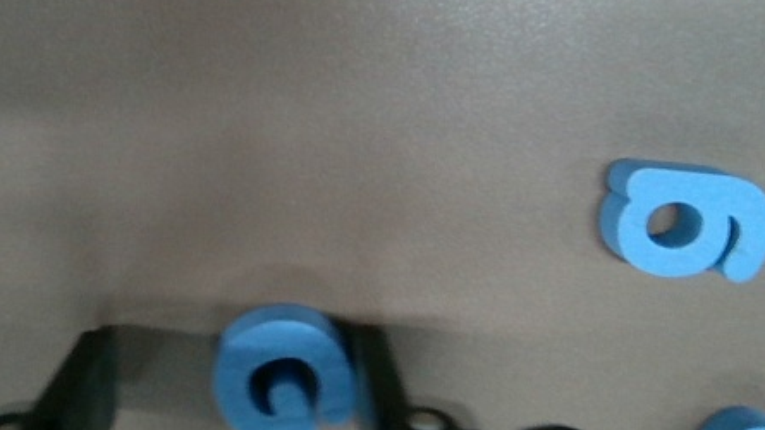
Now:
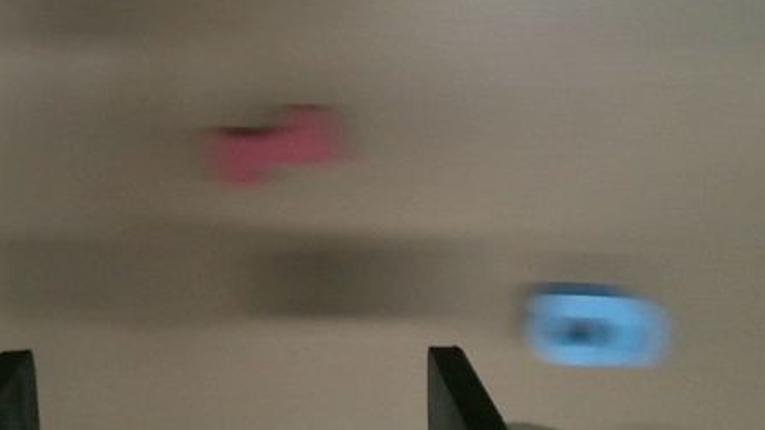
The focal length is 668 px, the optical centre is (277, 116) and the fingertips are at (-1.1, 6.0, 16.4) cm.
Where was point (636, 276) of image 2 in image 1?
[725, 146]
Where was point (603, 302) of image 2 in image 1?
[685, 181]
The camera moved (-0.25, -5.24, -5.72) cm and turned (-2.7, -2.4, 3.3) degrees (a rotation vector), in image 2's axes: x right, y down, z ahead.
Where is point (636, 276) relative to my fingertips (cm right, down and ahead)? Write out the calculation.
Match in image 1: (725, 146)
Lens distortion: small
With the camera's turn undone = (725, 146) rotated by (2.7, 2.4, -3.3) degrees = (767, 88)
Parallax in y = 88 - 276 = -188 px
Pixels from centre = 88 - 116 = -28 px
Depth = (focal length * move down - pixels from centre * move ahead) / parallax = (668 * (-5.24) - (-28) * (-5.72)) / (-188) = (-3500.32 - 160.16) / (-188) = -3660.48 / (-188) = 19.5 cm
Right of the camera = (x - centre x) * depth / focal length = (636 - 277) * 19.5 / 668 = 10.5 cm
Down from the camera = (y - centre y) * depth / focal length = (276 - 116) * 19.5 / 668 = 4.7 cm
Offset = (right, down, depth) - fingertips = (10.5, 4.7, 19.5) - (-1.1, 6.0, 16.4) = (11.6, -1.3, 3.1) cm
Is that point where the fingertips would close? no
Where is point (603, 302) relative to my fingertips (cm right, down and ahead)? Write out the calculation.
Match in image 1: (685, 181)
Lens distortion: small
With the camera's turn undone = (685, 181) rotated by (2.7, 2.4, -3.3) degrees = (726, 126)
Parallax in y = 126 - 302 = -176 px
Pixels from centre = 126 - 116 = 10 px
Depth = (focal length * move down - pixels from centre * move ahead) / parallax = (668 * (-5.24) - 10 * (-5.72)) / (-176) = (-3500.32 - (-57.2)) / (-176) = -3443.12 / (-176) = 19.6 cm
Right of the camera = (x - centre x) * depth / focal length = (603 - 277) * 19.6 / 668 = 9.6 cm
Down from the camera = (y - centre y) * depth / focal length = (302 - 116) * 19.6 / 668 = 5.5 cm
Offset = (right, down, depth) - fingertips = (9.6, 5.5, 19.6) - (-1.1, 6.0, 16.4) = (10.7, -0.5, 3.2) cm
Is that point where the fingertips would close? no
